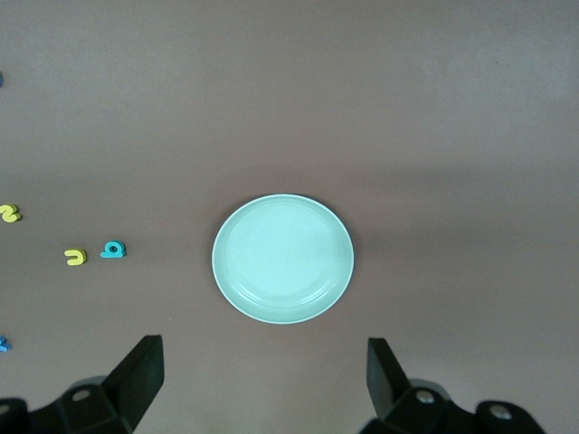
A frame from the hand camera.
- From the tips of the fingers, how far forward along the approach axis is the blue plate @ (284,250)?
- 0.343 m
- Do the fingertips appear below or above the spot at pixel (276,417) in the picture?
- above
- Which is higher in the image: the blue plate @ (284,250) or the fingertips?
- the blue plate @ (284,250)
